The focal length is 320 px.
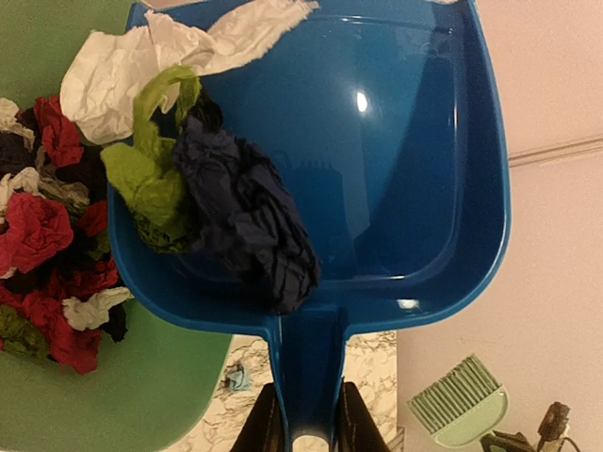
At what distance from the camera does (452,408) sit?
0.340 m

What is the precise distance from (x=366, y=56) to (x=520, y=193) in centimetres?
79.9

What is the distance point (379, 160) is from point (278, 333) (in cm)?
5.8

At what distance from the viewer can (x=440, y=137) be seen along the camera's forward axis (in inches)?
3.61

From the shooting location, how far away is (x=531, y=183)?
0.669 metres

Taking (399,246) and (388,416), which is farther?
(388,416)

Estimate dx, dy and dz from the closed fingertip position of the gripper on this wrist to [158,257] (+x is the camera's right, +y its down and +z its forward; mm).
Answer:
(-49, -45, 1)

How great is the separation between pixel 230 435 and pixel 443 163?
1.547 feet

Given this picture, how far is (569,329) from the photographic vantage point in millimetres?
553

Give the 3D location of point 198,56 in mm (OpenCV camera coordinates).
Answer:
(-34, -54, 84)

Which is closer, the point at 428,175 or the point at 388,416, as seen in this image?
the point at 428,175

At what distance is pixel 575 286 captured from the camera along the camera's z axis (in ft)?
1.843

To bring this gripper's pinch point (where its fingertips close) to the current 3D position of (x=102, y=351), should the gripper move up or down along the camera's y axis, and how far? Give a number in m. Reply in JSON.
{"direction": "down", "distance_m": 0.044}

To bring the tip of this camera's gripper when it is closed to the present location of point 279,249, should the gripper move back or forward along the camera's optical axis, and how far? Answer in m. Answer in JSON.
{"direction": "back", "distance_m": 0.017}

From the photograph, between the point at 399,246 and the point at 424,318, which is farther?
the point at 399,246

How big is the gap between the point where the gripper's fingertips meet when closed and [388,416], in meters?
0.807

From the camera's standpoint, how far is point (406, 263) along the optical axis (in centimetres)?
9.4

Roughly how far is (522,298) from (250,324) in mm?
805

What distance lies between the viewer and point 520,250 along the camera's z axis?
673 millimetres

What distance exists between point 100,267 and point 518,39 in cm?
90.8

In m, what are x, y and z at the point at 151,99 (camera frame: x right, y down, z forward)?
(-0.042, -0.036, 0.074)

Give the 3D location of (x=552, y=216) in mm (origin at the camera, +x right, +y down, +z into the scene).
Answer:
(604, -40, 624)

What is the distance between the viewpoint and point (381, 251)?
0.310ft

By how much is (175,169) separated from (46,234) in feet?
0.441

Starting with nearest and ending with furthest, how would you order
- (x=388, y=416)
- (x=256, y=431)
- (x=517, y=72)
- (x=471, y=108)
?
(x=256, y=431)
(x=471, y=108)
(x=517, y=72)
(x=388, y=416)

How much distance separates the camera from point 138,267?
83 mm

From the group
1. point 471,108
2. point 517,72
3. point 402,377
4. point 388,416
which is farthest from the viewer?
point 402,377
